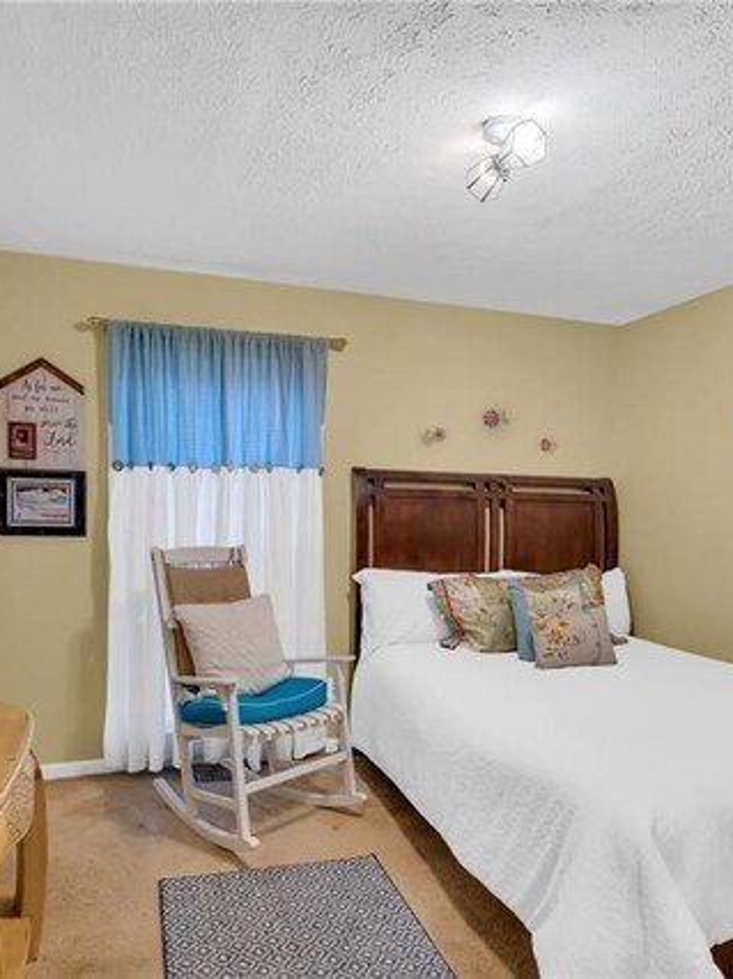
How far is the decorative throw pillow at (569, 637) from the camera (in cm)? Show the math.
Endpoints: (533, 637), (612, 637)
True span ≈ 34.4 cm
Span in pixels = 612 − 533 = 79 px
Focal length ≈ 680 px
Depth = focal length × true span ÷ span in pixels = 680 × 34.4 ÷ 79 = 296.1 cm
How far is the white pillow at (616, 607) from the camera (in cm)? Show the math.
Endpoints: (613, 568), (622, 637)
True span ≈ 37.3 cm
Span in pixels = √((622 − 613)² + (637 − 568)²) = 70 px
Depth = focal length × true span ÷ span in pixels = 680 × 37.3 ÷ 70 = 362.3 cm
